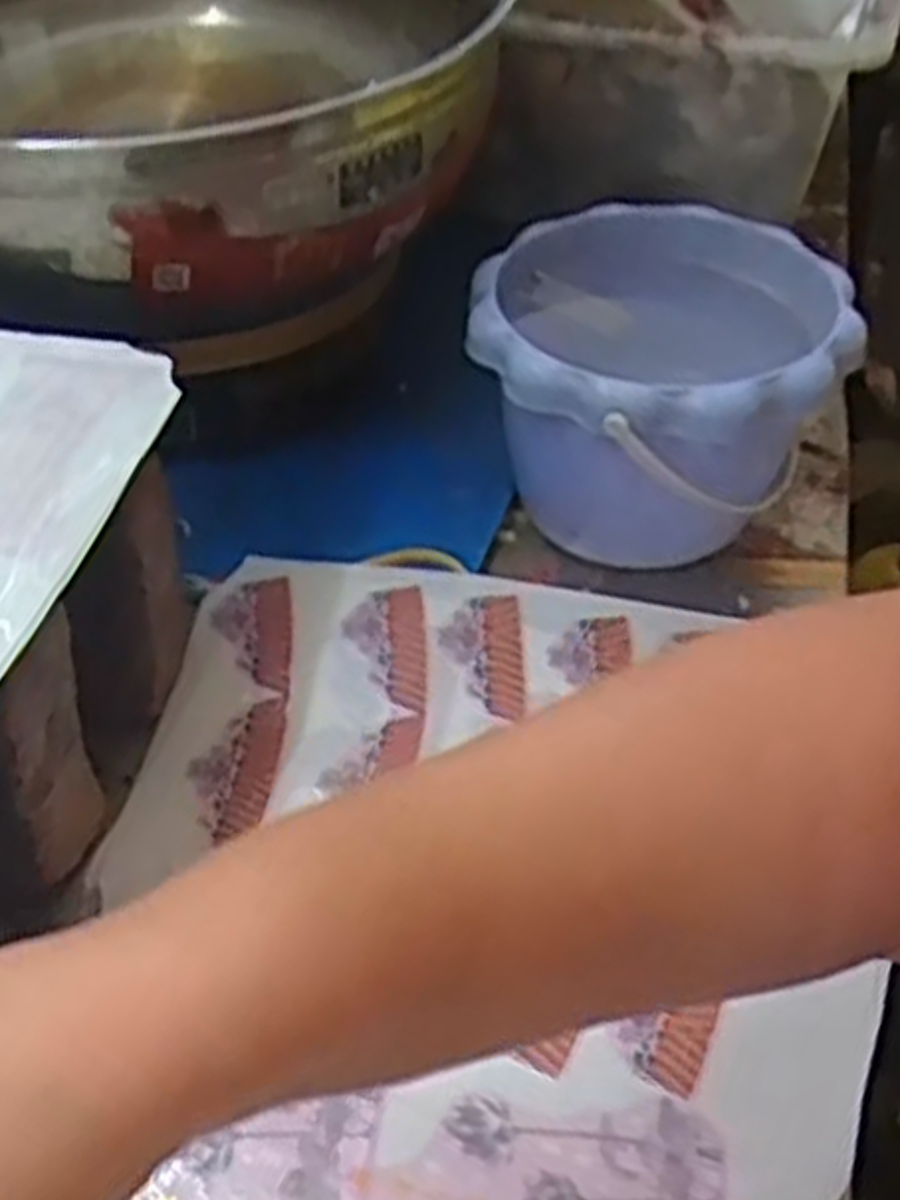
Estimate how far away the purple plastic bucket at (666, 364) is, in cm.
61.7
